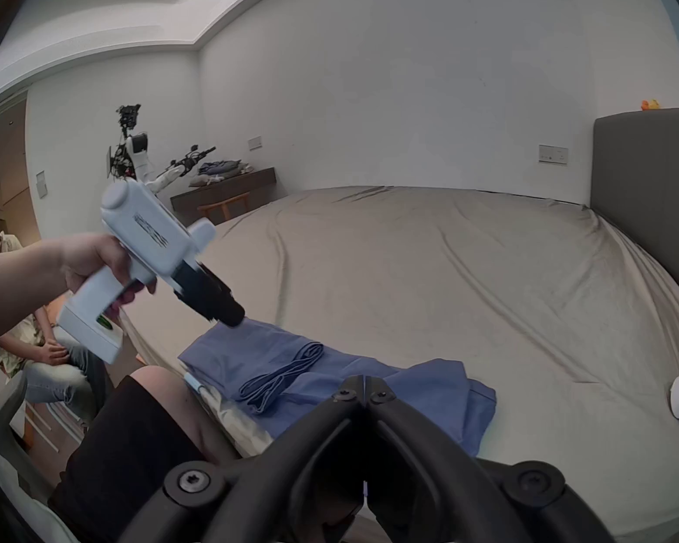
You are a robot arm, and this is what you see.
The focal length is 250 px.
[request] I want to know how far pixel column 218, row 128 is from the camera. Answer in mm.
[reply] 2034
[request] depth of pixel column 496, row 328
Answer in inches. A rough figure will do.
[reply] 13
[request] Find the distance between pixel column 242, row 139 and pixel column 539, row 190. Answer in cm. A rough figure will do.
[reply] 232
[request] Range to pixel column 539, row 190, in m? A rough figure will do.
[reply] 1.01
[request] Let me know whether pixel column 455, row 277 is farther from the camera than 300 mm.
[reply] Yep
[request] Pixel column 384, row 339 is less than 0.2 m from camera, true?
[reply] Nope
